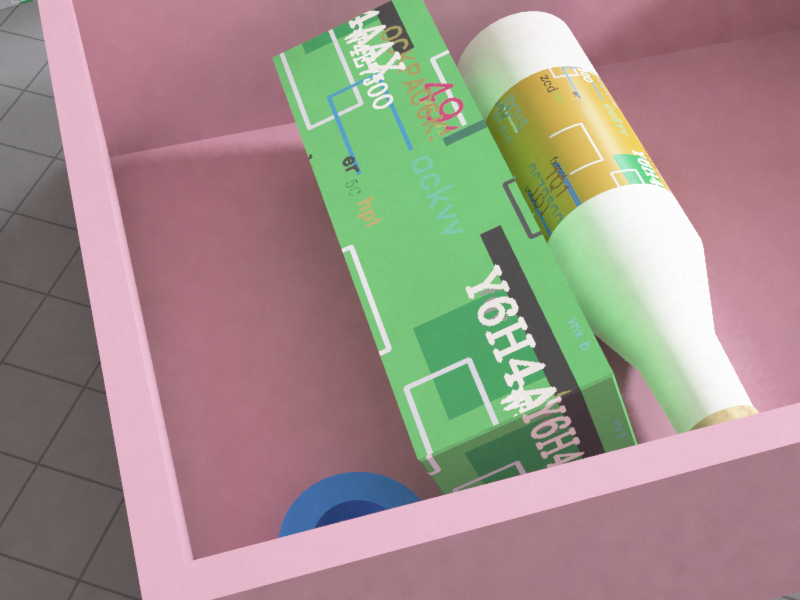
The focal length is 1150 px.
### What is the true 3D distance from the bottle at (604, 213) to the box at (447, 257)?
83 mm

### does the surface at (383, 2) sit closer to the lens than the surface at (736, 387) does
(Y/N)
N

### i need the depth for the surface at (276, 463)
441 mm

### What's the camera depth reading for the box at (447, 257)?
401 mm

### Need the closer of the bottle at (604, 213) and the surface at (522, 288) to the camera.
The surface at (522, 288)

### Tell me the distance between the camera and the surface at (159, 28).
497 mm

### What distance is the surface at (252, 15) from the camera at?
507 mm

